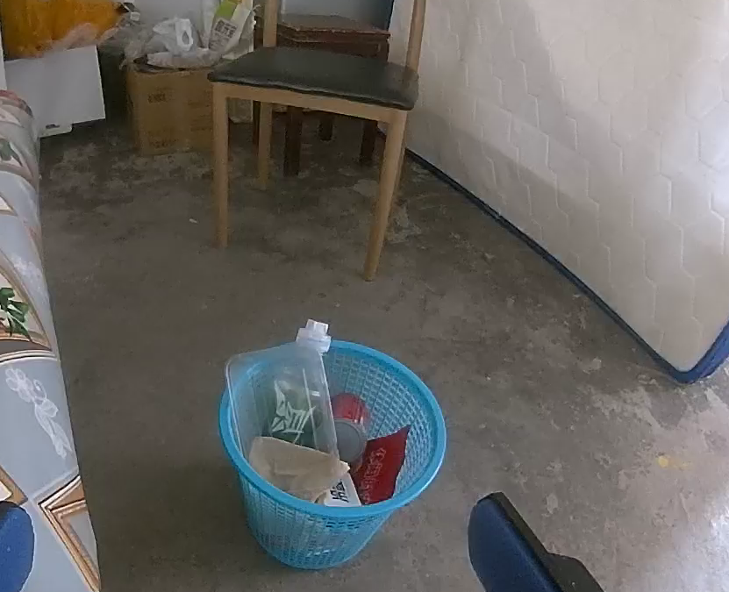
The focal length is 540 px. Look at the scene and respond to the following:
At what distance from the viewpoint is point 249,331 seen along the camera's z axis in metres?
0.982

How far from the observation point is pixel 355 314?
1.075 meters

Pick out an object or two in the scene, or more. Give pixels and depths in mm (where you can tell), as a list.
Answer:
- blue mesh basket [331,479]
- wooden chair [324,84]: 978 mm
- red wrapper [382,462]: 633 mm
- leaning mattress [646,84]: 1058 mm
- clear plastic pouch [297,395]
- red can [347,410]: 663 mm

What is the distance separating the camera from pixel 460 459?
2.714 feet

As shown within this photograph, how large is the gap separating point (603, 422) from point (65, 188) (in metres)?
1.468

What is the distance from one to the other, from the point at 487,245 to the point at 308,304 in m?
0.582

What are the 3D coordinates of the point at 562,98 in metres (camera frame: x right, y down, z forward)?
(0.529, -0.509, 1.270)

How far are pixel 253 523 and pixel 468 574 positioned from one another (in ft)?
1.016

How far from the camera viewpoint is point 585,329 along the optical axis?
3.923 ft

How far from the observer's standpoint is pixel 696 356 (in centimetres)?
106.7

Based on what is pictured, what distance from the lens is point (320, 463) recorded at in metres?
0.585

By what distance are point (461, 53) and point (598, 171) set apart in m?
0.591

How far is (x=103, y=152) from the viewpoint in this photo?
1565 millimetres

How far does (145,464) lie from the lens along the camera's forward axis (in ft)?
2.316

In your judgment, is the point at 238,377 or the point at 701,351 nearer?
the point at 238,377

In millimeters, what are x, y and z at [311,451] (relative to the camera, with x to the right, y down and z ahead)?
(-57, 175, 594)

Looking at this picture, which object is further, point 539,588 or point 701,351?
point 701,351

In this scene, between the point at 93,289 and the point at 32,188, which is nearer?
the point at 32,188
